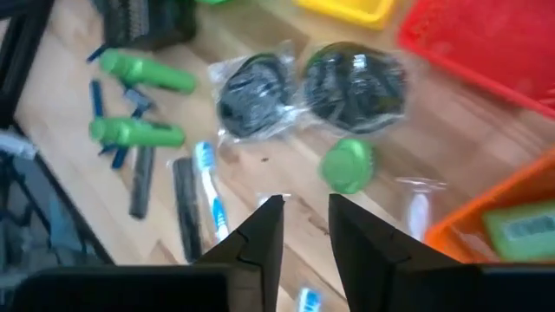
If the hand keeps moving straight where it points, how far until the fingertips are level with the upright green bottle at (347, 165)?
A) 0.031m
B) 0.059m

B

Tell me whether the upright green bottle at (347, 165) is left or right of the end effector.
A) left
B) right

B

